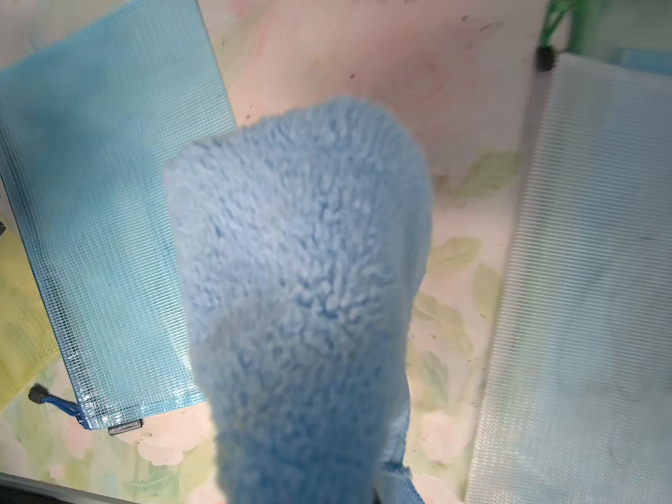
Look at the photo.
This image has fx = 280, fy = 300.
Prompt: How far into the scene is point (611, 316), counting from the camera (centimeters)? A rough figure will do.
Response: Approximately 24 cm.

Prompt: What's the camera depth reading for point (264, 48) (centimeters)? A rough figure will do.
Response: It's 25 cm away.

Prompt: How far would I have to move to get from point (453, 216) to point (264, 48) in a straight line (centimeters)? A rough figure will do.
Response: Approximately 21 cm.

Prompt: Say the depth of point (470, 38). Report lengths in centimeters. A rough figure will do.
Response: The depth is 24 cm.

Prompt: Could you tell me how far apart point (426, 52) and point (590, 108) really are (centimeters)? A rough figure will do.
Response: Roughly 13 cm.

